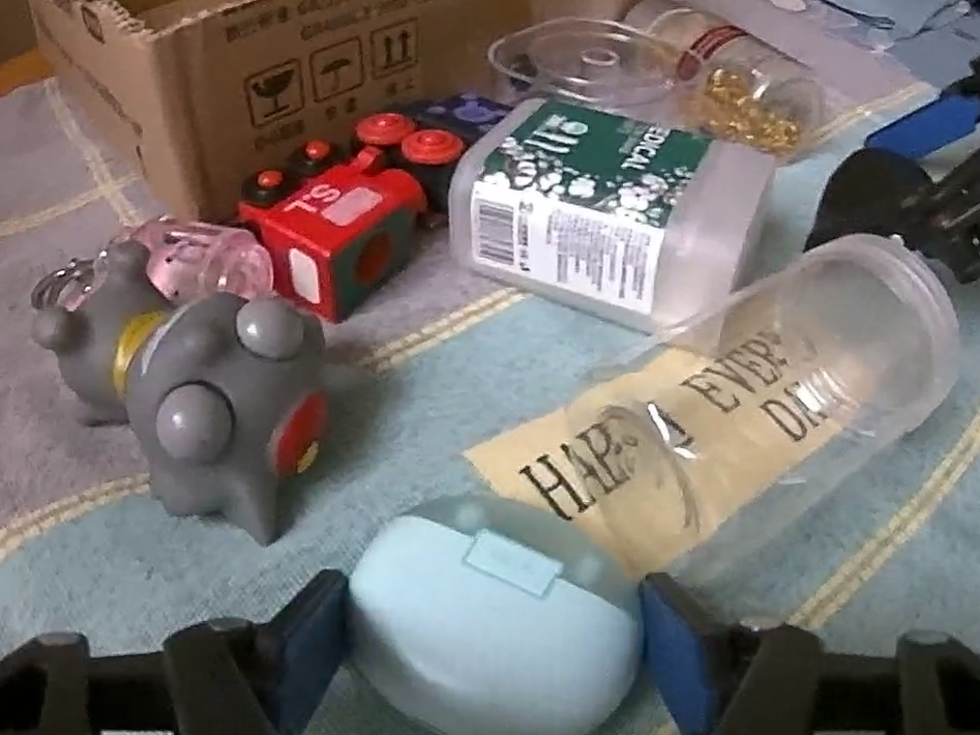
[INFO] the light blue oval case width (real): 2.1 inches
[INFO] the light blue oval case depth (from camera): 5.0 inches
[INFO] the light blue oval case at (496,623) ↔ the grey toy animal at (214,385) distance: 3.1 inches
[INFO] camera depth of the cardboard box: 7.7 inches
